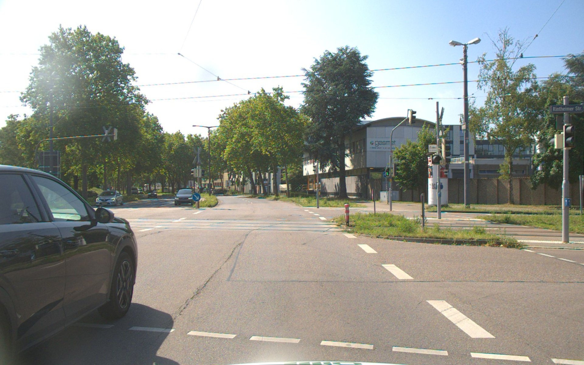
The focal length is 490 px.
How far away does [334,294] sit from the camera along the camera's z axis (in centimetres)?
697

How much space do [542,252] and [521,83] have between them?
33.4 meters

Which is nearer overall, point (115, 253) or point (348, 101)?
point (115, 253)

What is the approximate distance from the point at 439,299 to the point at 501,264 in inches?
138

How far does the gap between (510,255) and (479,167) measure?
192ft

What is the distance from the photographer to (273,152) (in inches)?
2716

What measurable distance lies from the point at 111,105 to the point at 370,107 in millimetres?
30790

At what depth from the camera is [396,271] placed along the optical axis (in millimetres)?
8871

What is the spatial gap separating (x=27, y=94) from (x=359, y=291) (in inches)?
2155

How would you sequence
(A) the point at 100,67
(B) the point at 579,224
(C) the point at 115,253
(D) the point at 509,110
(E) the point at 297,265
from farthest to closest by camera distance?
(A) the point at 100,67 → (D) the point at 509,110 → (B) the point at 579,224 → (E) the point at 297,265 → (C) the point at 115,253

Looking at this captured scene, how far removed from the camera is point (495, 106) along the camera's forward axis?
41.5 metres

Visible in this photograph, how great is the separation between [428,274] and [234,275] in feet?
11.1

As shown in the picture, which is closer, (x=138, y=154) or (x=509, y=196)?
(x=509, y=196)

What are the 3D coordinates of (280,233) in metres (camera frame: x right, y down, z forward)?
(-0.51, 1.65, 15.70)

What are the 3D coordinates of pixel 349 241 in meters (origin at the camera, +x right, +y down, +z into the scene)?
(1.44, 1.60, 13.38)

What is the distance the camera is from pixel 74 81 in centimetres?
5179

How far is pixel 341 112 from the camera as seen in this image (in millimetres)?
58312

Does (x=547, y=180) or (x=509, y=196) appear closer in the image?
(x=547, y=180)

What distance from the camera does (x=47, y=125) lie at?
167ft

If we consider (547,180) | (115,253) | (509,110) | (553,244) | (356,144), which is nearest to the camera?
(115,253)

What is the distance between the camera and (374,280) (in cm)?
806

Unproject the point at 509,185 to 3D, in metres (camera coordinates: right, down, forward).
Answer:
(17.76, 0.49, 40.94)

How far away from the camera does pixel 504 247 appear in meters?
12.0
